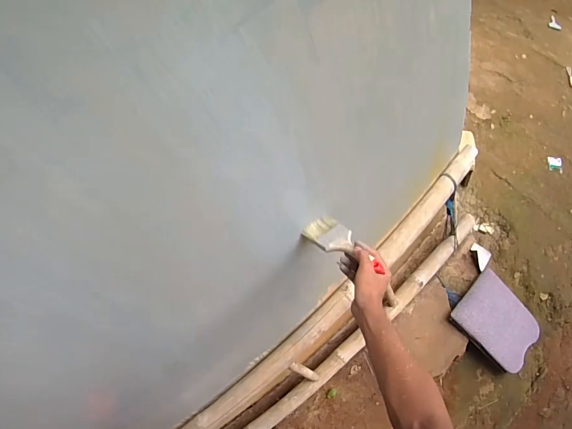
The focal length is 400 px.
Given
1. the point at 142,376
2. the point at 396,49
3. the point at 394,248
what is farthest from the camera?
the point at 394,248

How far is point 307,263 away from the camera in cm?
93.2

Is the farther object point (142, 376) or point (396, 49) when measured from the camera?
point (142, 376)

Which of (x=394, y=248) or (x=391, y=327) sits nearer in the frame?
(x=391, y=327)

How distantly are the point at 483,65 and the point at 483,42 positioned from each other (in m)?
0.196

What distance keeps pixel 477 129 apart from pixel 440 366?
4.041 feet

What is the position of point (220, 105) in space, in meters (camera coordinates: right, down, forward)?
(-0.076, -0.134, 0.470)

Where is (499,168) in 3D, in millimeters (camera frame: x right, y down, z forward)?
(1122, -228, 1812)

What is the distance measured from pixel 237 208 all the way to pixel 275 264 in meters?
0.241

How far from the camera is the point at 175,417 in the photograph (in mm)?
1064

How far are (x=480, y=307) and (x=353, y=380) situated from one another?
1.948 ft

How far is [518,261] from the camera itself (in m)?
1.593

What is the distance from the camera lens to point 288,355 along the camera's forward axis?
3.654 ft

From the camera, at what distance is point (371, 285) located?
0.672 meters

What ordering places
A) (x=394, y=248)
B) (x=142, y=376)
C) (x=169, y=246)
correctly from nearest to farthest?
(x=169, y=246) < (x=142, y=376) < (x=394, y=248)

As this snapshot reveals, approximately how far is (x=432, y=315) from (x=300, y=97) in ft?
3.944

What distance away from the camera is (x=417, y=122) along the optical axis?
941 millimetres

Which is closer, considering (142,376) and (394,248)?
(142,376)

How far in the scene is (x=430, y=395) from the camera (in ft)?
1.553

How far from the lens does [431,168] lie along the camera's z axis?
1.219m

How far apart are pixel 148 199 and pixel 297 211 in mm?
347

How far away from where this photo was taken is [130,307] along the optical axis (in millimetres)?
581

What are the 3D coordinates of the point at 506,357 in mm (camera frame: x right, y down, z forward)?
(901, 520, 1293)
